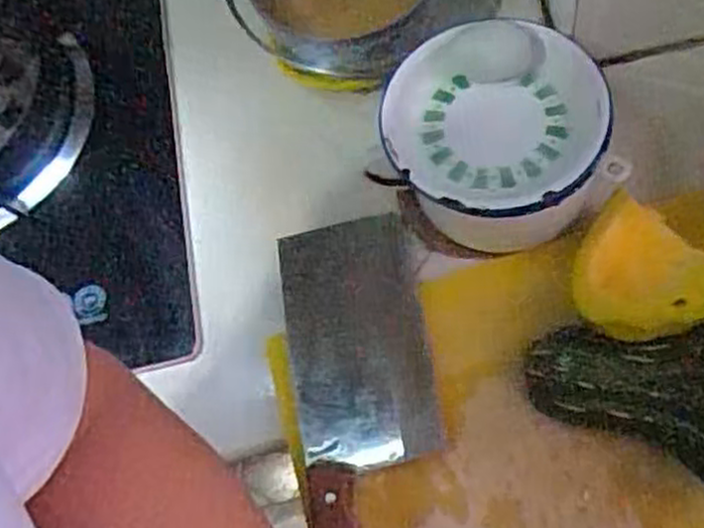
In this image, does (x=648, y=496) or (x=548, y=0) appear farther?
(x=548, y=0)

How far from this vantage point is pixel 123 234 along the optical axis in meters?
0.72

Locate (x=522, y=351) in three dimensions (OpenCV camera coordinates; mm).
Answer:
(118, 60, 515)

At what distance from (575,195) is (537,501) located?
0.20 meters

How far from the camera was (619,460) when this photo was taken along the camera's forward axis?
18.98 inches

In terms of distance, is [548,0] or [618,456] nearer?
[618,456]

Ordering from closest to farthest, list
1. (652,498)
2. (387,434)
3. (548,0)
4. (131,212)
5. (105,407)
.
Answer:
(105,407) → (652,498) → (387,434) → (548,0) → (131,212)

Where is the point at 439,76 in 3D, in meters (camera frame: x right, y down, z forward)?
(0.063, -0.131, 0.530)

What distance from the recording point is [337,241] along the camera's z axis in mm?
590

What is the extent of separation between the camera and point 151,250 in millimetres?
714

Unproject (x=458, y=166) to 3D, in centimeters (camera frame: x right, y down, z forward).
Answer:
(7.3, -6.6, 50.5)

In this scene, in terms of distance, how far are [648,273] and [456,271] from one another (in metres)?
0.15

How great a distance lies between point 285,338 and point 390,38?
0.23 m

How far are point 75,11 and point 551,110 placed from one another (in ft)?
1.44

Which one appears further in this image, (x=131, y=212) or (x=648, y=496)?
(x=131, y=212)

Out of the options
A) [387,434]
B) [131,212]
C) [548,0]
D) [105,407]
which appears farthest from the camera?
[131,212]

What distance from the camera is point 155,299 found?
726mm

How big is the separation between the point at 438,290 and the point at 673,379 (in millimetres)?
181

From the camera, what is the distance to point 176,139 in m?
0.68

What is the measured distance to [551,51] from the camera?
50.2cm

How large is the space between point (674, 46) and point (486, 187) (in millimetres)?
241

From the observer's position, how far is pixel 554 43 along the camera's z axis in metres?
0.50

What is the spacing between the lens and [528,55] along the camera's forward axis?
50.9 centimetres
